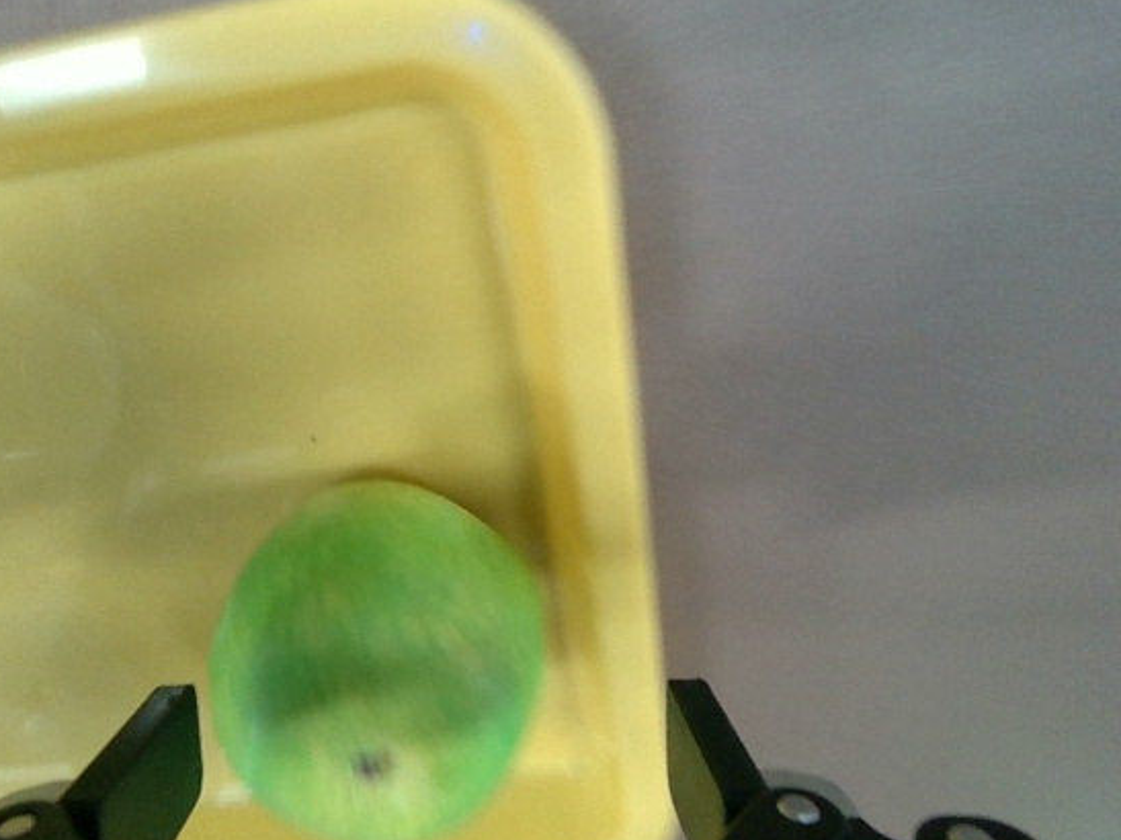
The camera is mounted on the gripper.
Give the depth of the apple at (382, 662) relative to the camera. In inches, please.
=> 7 inches
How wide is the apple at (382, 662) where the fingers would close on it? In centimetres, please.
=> 7 centimetres
